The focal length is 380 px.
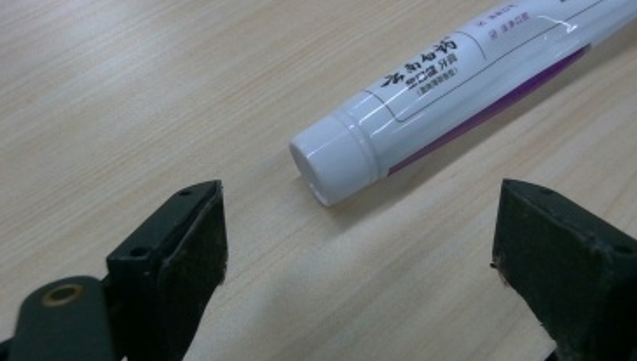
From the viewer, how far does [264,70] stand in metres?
0.172

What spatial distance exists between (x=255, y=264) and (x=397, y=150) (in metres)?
0.062

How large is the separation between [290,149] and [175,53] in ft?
0.298

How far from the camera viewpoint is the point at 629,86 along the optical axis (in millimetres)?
154

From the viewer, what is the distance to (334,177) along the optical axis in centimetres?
12.4

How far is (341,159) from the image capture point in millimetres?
124

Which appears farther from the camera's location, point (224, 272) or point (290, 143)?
point (290, 143)

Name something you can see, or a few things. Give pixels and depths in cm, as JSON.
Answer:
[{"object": "toothpaste tube", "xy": [475, 77], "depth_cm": 13.1}]

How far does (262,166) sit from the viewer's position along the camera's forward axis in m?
0.150

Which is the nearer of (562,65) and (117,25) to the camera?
(562,65)

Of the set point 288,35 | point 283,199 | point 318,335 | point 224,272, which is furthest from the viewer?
point 288,35

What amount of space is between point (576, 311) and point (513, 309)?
0.056m

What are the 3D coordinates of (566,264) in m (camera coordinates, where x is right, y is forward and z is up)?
(0.047, 0.070, -0.016)

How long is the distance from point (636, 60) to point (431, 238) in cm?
12.7

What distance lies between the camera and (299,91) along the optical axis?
0.542 ft

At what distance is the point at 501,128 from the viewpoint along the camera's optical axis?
0.149 meters

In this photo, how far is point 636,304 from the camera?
0.061m

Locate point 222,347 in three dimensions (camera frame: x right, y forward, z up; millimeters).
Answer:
(-30, 121, -53)
